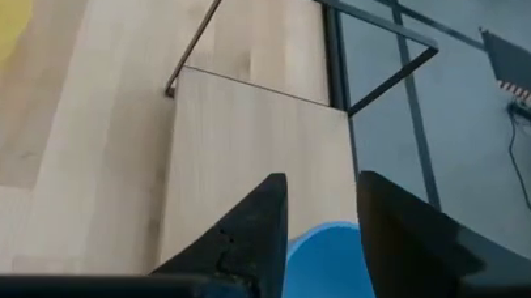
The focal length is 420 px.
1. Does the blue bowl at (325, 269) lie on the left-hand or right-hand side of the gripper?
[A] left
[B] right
B
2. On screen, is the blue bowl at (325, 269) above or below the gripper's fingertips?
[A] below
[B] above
A
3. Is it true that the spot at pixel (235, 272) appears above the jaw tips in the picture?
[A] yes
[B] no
B
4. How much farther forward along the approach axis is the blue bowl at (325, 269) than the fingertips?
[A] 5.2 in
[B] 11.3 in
A
